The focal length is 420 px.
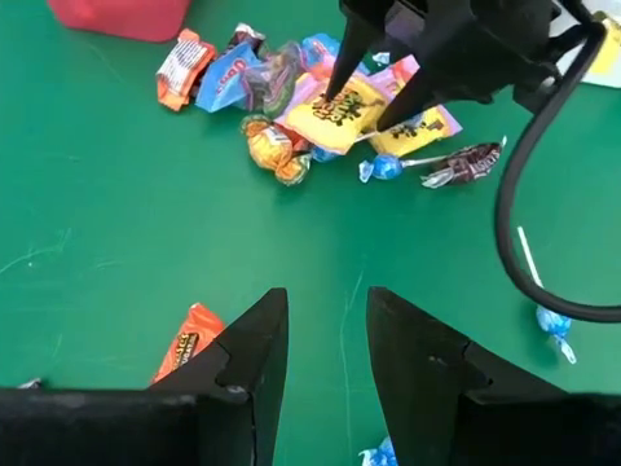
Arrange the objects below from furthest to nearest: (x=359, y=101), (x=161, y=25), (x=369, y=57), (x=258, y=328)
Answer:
(x=369, y=57)
(x=161, y=25)
(x=359, y=101)
(x=258, y=328)

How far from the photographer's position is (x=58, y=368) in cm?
23.3

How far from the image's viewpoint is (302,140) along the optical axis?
314 mm

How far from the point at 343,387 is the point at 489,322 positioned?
11.1 centimetres

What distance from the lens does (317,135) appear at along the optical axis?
0.307 meters

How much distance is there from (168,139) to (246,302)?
0.146 metres

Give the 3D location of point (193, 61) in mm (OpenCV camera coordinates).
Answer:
(-96, -140, 334)

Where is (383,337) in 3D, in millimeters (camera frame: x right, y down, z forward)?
(15, 22, 90)

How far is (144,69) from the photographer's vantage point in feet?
1.149

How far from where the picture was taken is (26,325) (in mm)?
240

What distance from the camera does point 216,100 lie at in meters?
0.307

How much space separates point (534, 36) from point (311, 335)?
196 millimetres

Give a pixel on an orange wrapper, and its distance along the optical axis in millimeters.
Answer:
(184, 344), 237 millimeters

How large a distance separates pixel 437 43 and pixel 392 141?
0.428 feet

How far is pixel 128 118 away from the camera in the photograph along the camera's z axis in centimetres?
32.4

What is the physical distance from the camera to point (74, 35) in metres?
0.357

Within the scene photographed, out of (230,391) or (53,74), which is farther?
(53,74)

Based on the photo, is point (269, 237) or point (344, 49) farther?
point (269, 237)
